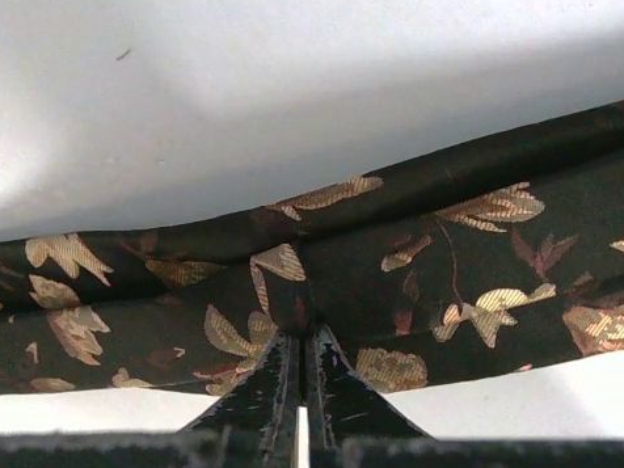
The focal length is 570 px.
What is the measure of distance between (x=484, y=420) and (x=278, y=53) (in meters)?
0.127

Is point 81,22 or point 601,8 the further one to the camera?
point 81,22

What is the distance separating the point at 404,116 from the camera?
0.467 ft

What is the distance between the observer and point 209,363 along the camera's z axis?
0.527 feet

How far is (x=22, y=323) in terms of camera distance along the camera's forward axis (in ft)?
0.603

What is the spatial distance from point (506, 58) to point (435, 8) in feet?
0.065

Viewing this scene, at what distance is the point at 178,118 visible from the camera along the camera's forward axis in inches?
6.12

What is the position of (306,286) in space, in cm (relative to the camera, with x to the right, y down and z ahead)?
(-0.2, 1.4, 14.5)

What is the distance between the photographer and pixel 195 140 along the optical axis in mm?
157

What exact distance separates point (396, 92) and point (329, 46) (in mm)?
20

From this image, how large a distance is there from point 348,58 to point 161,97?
0.170 feet

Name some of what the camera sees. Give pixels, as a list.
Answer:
- dark leaf-printed tie (530,253)

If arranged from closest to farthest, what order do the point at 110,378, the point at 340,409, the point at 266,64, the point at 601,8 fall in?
1. the point at 340,409
2. the point at 601,8
3. the point at 266,64
4. the point at 110,378

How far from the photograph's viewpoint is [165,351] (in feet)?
0.550

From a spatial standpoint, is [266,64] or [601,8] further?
[266,64]

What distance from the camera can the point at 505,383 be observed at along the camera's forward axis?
0.171 meters

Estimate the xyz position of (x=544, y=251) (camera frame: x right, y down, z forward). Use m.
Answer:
(0.054, 0.004, 0.132)

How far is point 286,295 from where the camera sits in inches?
5.76
